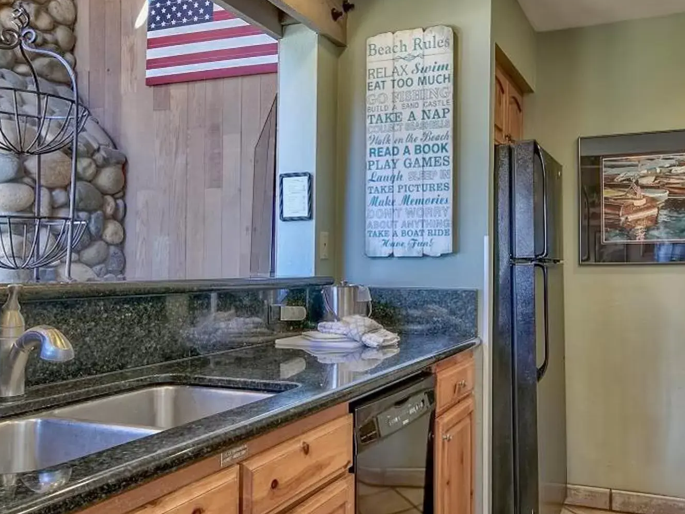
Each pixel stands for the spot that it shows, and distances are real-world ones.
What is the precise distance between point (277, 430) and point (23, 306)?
0.68 metres

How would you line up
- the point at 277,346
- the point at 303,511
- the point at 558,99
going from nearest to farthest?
the point at 303,511
the point at 277,346
the point at 558,99

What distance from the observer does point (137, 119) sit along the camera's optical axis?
3627mm

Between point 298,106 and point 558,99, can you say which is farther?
point 558,99

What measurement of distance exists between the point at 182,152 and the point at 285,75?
1.01 meters

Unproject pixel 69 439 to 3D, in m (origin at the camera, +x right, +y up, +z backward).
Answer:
(-0.53, -0.36, -1.34)

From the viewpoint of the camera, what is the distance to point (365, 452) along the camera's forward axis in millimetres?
1620

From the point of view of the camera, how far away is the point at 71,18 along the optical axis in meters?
3.86

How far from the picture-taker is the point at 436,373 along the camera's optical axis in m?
2.05

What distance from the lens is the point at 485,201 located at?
8.08 ft

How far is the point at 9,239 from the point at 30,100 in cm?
98

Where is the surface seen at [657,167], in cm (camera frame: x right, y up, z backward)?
(154, 44, -295)

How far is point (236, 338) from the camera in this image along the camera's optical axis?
7.16ft

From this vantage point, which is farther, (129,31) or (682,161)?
(129,31)

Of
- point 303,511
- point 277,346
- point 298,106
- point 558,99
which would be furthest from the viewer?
point 558,99

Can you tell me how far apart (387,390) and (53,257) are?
129 centimetres

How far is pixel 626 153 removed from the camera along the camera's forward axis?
9.88ft

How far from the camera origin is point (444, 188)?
2507 mm

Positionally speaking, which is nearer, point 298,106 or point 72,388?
point 72,388

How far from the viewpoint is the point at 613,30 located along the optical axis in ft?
10.1

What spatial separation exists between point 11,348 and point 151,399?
0.35 m

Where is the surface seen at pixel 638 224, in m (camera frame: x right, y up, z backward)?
(1.45, 0.16, -2.98)

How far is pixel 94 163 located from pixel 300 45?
1.46 meters
